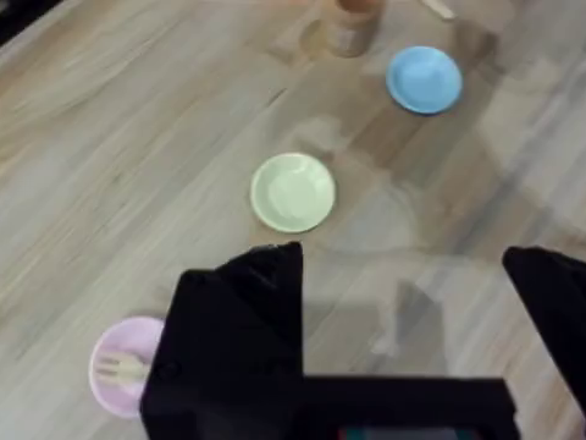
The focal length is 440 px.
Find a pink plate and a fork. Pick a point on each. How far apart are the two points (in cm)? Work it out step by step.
Pink plate: at (132, 336), depth ≈ 38.2 cm
Fork: at (121, 370), depth ≈ 37.1 cm
Difference across the image ≈ 2.6 cm
Depth difference = 38.2 - 37.1 = 1.1 cm
Distance = √(difference across the image² + depth difference²) = √(2.6² + 1.1²) = 2.8 cm
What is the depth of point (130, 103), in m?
0.446
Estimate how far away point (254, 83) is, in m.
0.462
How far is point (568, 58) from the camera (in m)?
0.500
